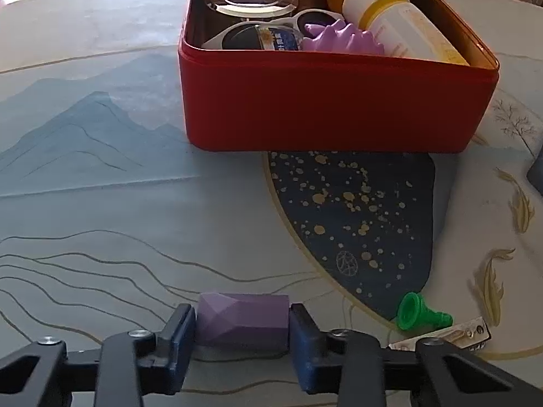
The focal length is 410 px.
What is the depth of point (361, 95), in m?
0.202
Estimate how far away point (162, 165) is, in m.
0.227
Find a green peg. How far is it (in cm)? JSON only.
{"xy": [414, 314], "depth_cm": 16.2}
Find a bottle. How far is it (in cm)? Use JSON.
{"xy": [375, 5], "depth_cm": 23.3}
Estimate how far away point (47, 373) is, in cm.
8.2
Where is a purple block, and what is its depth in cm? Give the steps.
Location: (252, 321)
Edge pixels: (241, 348), (243, 293)
Size in pixels = √((243 − 241)² + (348 − 293)²) = 55 px
True size ≈ 2.1 cm
Distance from the camera = focal length × true size / size in pixels = 410 × 2.1 / 55 = 15.7 cm
